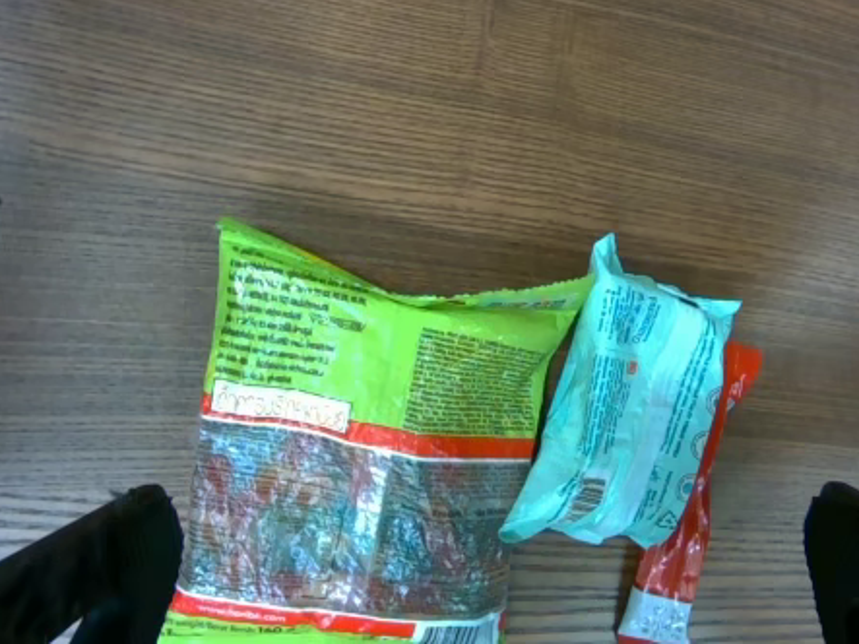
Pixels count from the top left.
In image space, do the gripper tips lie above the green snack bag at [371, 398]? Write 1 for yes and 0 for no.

0

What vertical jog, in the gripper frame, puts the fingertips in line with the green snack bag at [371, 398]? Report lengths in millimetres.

down by 62 millimetres

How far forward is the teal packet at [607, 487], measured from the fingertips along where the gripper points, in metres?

0.119 metres

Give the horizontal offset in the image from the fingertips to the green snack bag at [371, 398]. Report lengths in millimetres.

left by 45 millimetres

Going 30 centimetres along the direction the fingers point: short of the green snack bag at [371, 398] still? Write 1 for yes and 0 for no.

0

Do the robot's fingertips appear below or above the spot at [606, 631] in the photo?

above

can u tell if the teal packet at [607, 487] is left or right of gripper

right

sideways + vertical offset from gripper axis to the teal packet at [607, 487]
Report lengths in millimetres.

right by 44 millimetres and down by 105 millimetres

